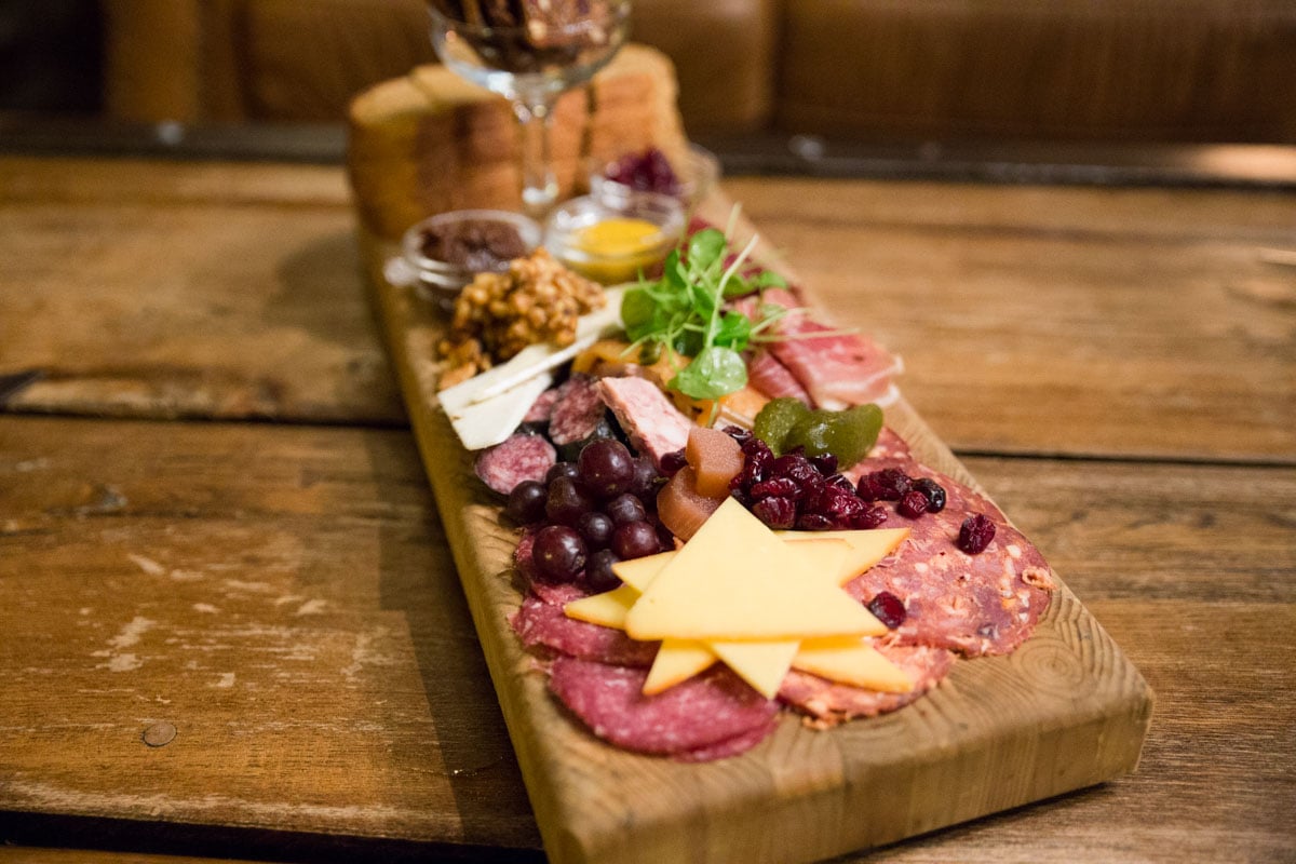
How long is the salami slice seen at (661, 712) in cm? Tell me briefly.
About 7 cm.
How wide is the microgreen garnish from the gripper's point of view in cm? Tell me briefly.
It's about 7 cm across.
If you measured the bread loaf with a tape, what would you get along its longest side in cm? Tell me briefly.
It's about 17 cm long.
The sliced cheese wedge seen at (743, 590) from the bread loaf seen at (482, 137), distance in cm? Tell me briefly.
Best guess: 36 cm.
Is it the white cheese slice seen at (518, 381) or the bread loaf that's closer to the camera? Tell me briefly.
That would be the white cheese slice.
